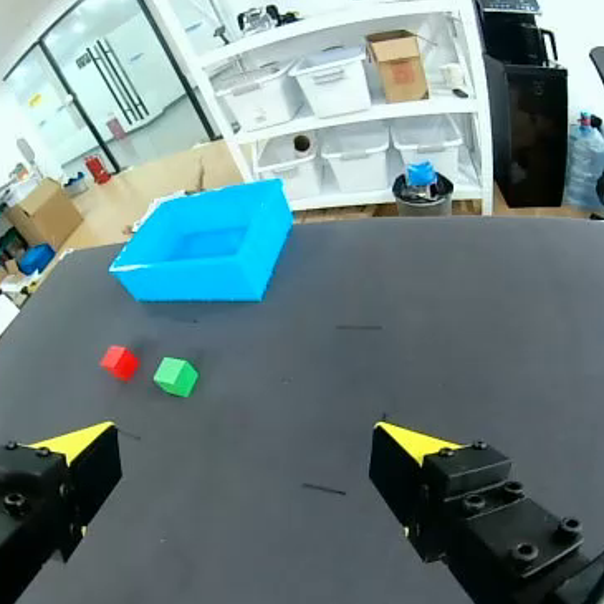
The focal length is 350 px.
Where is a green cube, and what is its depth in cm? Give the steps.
Pixel: (174, 374)
Opposite edges: (158, 367), (195, 386)
Apparent span = √((195 - 158)² + (386 - 367)²) = 42 px
Real span ≈ 4.4 cm
Depth = focal length · real span / apparent span = 350 · 4.4 / 42 = 36.7 cm
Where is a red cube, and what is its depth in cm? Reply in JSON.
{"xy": [119, 363], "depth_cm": 39.9}
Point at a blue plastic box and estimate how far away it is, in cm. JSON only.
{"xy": [207, 247], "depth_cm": 53.8}
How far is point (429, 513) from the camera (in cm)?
6.6
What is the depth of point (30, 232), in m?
2.840
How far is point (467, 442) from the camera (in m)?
0.219
